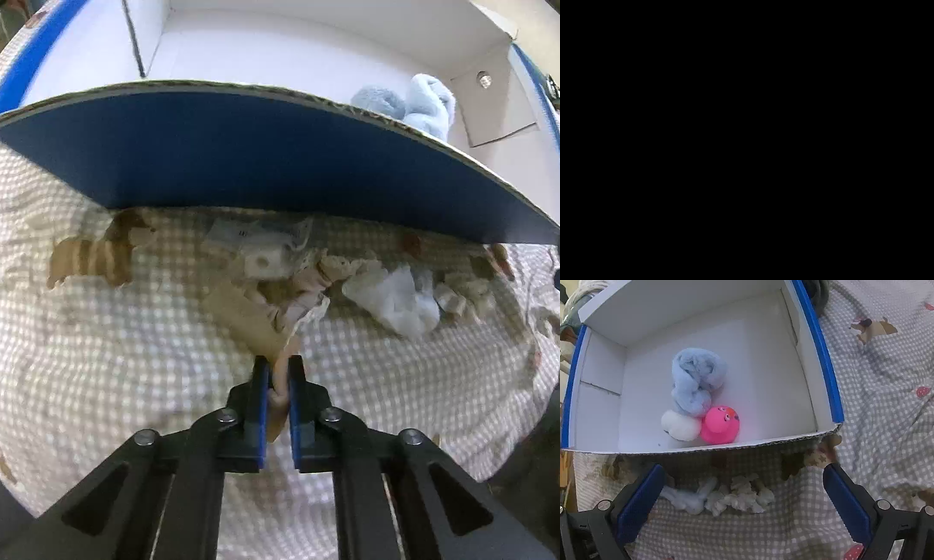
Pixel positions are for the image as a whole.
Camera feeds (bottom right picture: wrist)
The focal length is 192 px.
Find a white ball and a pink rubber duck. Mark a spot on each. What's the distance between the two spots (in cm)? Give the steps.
White ball: pixel (680, 425), depth ~ 19.0 cm
Pink rubber duck: pixel (720, 425), depth ~ 19.8 cm
Gap in the image plane ~ 4.2 cm
Depth gap = 19.8 - 19.0 = 0.8 cm
Total distance = sqrt(gap in the image plane**2 + depth gap**2) = sqrt(4.2**2 + 0.8**2) = 4.3 cm
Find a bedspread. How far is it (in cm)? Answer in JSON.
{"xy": [902, 382], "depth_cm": 17.0}
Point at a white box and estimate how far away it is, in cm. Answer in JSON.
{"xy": [690, 286], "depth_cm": 22.3}
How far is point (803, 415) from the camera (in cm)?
20.7
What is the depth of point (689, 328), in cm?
28.6
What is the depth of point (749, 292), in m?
0.249
